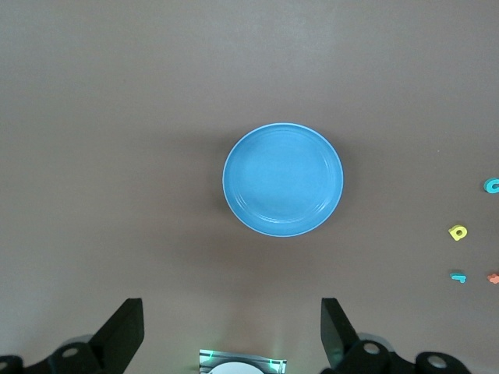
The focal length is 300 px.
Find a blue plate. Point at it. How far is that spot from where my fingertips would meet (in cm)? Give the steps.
Where the fingertips would meet: at (233, 304), depth ≈ 16.4 cm
Blue plate: at (283, 171), depth ≈ 51.0 cm
Forward = object depth − fingertip depth = 51.0 − 16.4 = 34.6 cm
Right of the fingertips ≈ 6.3 cm
Down from the fingertips ≈ -9.5 cm
Total distance = √(forward² + right² + down²) = √(34.6² + 6.3² + (-9.5)²) = 36.4 cm
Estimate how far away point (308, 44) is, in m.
0.444
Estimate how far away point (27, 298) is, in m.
0.652
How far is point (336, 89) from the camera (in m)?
0.464
